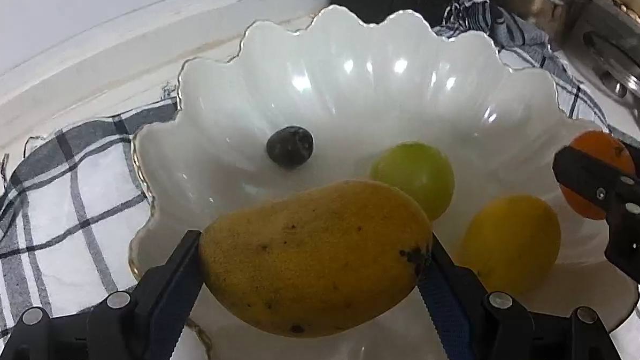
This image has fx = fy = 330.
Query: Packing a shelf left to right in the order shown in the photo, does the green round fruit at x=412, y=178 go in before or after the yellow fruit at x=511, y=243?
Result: before
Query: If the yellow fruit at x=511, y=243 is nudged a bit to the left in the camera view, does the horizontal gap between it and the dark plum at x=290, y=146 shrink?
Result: yes
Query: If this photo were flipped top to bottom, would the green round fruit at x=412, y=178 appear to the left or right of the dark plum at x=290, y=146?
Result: right
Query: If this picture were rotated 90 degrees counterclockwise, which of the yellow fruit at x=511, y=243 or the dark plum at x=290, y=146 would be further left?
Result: the dark plum
